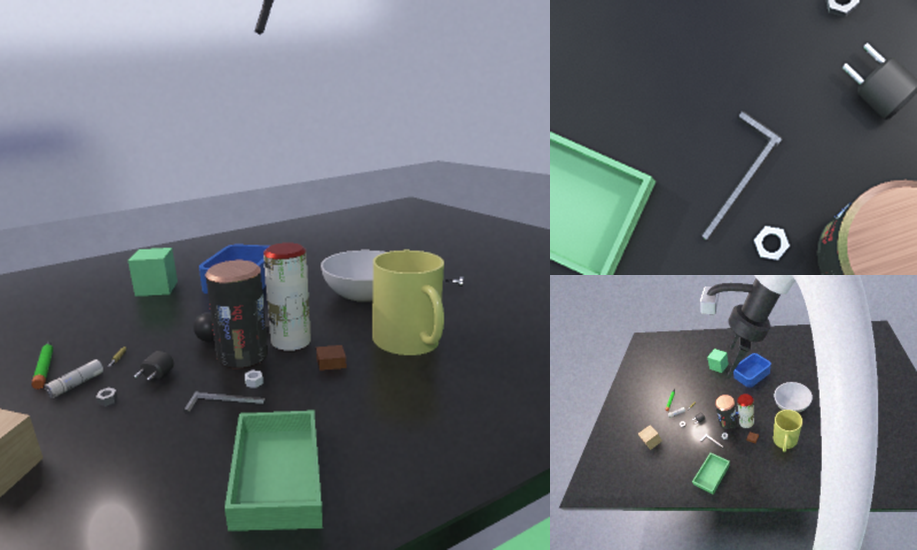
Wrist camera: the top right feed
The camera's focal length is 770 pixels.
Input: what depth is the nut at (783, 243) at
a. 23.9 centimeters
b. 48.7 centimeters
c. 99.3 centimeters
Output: b
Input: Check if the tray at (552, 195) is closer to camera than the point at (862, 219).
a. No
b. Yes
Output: a
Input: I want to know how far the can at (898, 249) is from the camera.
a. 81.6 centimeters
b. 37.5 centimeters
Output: b
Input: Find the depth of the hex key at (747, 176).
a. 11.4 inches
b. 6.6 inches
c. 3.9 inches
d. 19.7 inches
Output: d
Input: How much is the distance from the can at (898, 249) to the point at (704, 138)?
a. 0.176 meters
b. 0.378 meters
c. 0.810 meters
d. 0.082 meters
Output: a
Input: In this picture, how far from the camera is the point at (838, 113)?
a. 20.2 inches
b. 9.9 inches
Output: a
